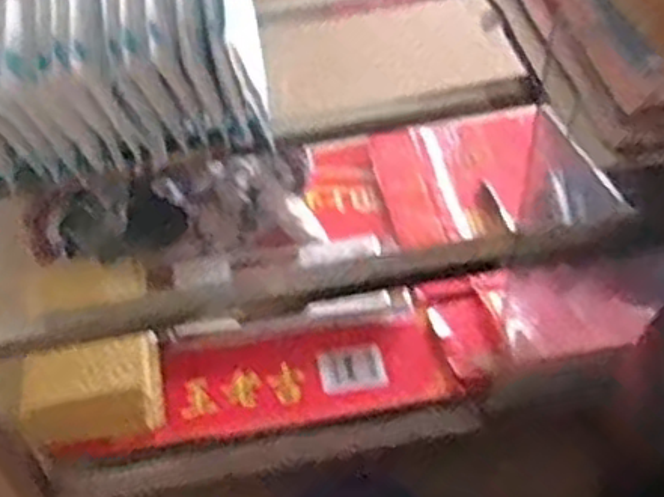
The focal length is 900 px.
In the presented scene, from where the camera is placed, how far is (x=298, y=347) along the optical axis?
1.038m

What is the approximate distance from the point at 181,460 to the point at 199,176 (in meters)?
0.315

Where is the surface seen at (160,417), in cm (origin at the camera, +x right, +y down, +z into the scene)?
(-18.1, 17.7, 93.8)

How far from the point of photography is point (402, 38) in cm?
141.9

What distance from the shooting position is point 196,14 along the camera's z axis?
79.3 cm

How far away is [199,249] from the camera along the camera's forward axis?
1.098 m

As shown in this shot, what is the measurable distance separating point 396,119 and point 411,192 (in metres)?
0.207

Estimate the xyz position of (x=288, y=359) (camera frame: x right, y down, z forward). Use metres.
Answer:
(-0.051, 0.124, 1.027)

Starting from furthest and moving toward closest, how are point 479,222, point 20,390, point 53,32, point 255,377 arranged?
point 479,222
point 255,377
point 20,390
point 53,32

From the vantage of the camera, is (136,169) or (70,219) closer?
(136,169)

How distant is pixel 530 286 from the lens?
40.98 inches

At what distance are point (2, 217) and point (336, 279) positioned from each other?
48.3 cm

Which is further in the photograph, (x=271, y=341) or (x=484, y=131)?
(x=484, y=131)

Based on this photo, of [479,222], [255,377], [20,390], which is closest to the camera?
[20,390]

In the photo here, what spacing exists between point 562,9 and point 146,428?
581 mm

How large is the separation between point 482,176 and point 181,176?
1.286 feet

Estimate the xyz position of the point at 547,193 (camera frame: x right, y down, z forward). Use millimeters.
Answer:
(260, -69, 1129)

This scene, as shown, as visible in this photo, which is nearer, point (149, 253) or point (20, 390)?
point (20, 390)

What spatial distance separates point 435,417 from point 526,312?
0.509ft

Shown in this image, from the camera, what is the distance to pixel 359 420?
0.998m

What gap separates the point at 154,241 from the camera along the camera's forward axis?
108.2 centimetres

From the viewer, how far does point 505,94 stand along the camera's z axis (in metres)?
0.935

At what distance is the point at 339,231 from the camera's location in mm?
1158
